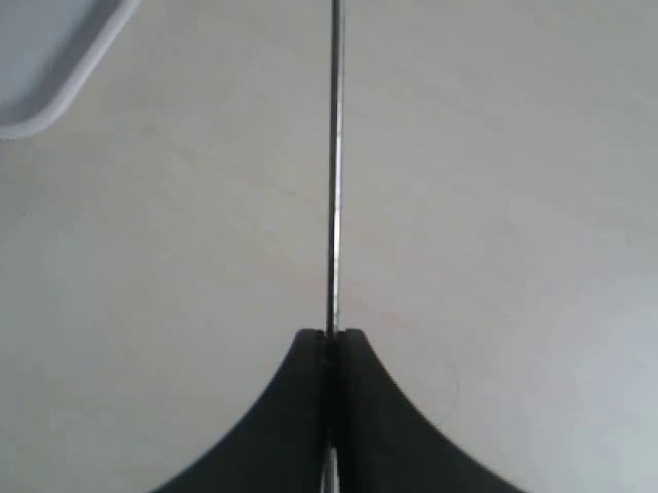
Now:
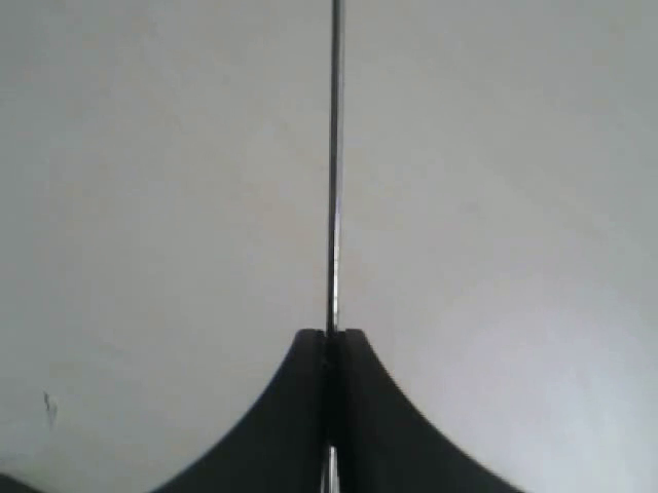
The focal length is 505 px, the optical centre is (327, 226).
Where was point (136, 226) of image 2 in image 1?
[184, 320]
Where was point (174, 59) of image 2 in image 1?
[185, 159]
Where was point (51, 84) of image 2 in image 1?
[84, 212]
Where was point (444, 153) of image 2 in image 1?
[461, 175]
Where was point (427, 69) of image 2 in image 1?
[421, 102]
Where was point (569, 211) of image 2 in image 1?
[608, 198]
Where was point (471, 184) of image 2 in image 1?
[497, 198]
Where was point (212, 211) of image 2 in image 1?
[250, 288]
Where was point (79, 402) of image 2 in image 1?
out of view
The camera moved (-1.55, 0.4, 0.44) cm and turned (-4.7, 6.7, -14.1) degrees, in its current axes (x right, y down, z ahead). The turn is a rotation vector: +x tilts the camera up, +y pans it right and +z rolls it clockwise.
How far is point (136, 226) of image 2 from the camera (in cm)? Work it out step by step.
Same point in image 1: (184, 320)
Lens distortion: small
Without the rotation = (184, 320) rotated by (4.7, -6.7, 14.1) degrees = (105, 235)
Disparity in x = 105 − 136 = -31 px
Pixels from centre = 105 − 327 = -222 px
Depth = (focal length × move right − pixels from centre × move ahead) ÷ disparity = (505 × (-1.55) − (-222) × 0.44) ÷ (-31) = (-782.75 − (-97.68)) ÷ (-31) = -685.07 ÷ (-31) = 22.1 cm
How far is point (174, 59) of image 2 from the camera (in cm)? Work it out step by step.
Same point in image 1: (185, 159)
Lens distortion: small
Without the rotation = (185, 159) rotated by (4.7, -6.7, 14.1) degrees = (144, 71)
Disparity in x = 144 − 174 = -30 px
Pixels from centre = 144 − 327 = -183 px
Depth = (focal length × move right − pixels from centre × move ahead) ÷ disparity = (505 × (-1.55) − (-183) × 0.44) ÷ (-30) = (-782.75 − (-80.52)) ÷ (-30) = -702.23 ÷ (-30) = 23.4 cm
